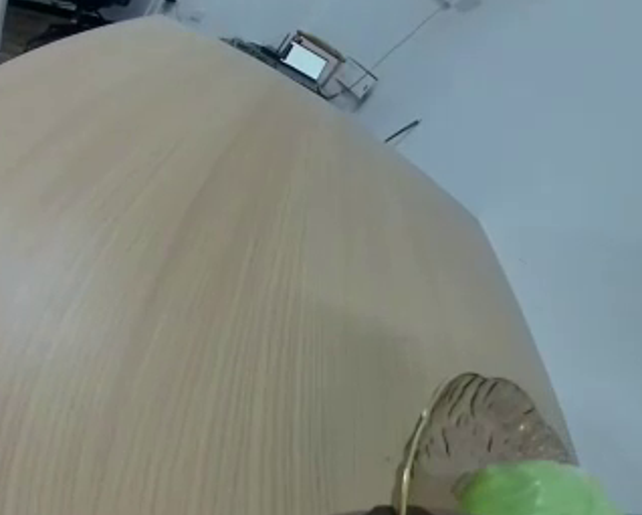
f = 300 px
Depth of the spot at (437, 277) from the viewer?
The spot at (437, 277) sits 47.9 centimeters from the camera.
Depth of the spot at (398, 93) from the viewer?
The spot at (398, 93) sits 205.9 centimeters from the camera.
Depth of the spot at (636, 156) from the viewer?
The spot at (636, 156) sits 53.8 centimeters from the camera.
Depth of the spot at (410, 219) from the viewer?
The spot at (410, 219) sits 57.1 centimeters from the camera.
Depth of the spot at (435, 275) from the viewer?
The spot at (435, 275) sits 47.6 centimeters from the camera.
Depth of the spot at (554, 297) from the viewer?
The spot at (554, 297) sits 58.4 centimeters from the camera.
